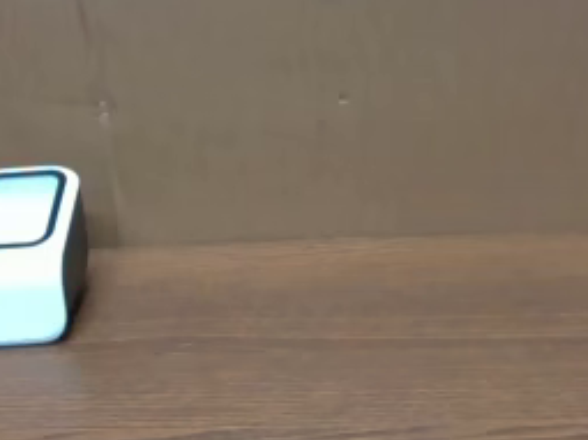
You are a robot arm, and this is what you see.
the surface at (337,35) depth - 0.59 m
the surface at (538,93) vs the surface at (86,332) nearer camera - the surface at (86,332)
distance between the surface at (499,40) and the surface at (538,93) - 0.05 m
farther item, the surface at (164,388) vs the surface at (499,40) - the surface at (499,40)
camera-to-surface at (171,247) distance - 0.64 m
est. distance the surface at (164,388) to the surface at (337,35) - 0.30 m
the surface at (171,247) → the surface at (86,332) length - 0.15 m
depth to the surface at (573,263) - 0.58 m
